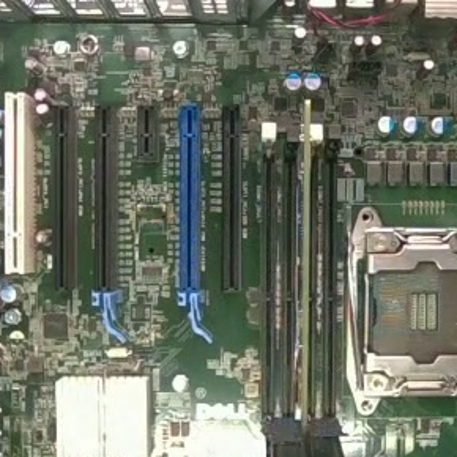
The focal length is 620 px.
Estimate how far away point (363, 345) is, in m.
0.308
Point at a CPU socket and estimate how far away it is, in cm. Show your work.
Pixel: (424, 330)
Opposite edges: (424, 230), (426, 397)
Apparent size = √((426 - 424)² + (397 - 230)²) = 167 px
Actual size ≈ 8.3 cm
Depth = focal length · actual size / apparent size = 620 · 8.3 / 167 = 30.8 cm
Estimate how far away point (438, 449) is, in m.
0.313
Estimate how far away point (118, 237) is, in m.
0.306
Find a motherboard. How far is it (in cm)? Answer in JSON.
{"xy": [235, 229], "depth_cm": 30.5}
